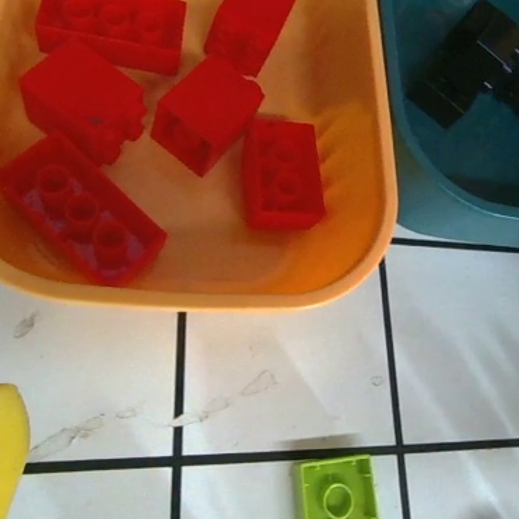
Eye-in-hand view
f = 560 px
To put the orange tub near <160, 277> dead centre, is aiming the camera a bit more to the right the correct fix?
no
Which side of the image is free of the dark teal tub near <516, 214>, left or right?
left
